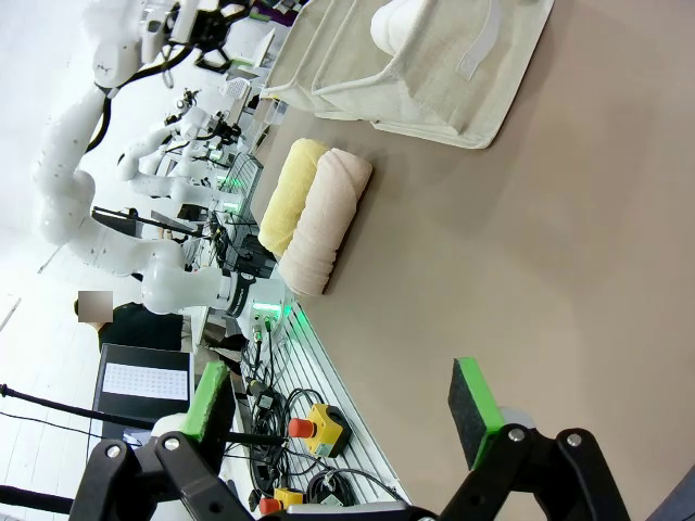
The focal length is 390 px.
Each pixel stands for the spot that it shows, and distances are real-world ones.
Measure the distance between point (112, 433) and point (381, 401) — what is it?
1.04m

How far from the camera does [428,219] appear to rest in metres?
0.42

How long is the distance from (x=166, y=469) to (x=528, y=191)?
0.32m

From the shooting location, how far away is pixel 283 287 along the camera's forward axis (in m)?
1.11

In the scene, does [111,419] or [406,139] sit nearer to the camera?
[406,139]

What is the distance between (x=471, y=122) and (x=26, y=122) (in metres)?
5.12

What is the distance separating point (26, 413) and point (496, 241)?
3170 millimetres

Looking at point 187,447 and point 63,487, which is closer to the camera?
point 187,447

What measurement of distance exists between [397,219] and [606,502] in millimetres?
423

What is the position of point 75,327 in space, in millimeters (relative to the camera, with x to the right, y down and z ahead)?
(-2576, 560, 3053)

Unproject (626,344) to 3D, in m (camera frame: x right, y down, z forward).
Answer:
(0.180, 0.050, 0.207)

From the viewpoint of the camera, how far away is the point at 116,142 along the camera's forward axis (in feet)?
12.64

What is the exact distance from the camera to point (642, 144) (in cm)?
21.8

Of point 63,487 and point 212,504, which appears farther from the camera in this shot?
point 63,487

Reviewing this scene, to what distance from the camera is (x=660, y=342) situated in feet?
0.61

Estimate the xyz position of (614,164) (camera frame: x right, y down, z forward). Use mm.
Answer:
(198, -77, 238)

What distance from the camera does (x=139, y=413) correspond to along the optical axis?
109.1cm

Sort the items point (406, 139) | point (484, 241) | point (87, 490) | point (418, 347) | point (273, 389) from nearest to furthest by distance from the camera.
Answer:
point (87, 490), point (484, 241), point (418, 347), point (406, 139), point (273, 389)

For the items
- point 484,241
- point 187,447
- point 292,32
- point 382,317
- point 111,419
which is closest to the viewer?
point 187,447

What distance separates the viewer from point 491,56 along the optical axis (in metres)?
0.34

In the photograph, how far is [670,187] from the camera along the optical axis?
19.5 centimetres

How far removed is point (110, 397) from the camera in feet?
3.54

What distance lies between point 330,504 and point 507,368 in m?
0.48
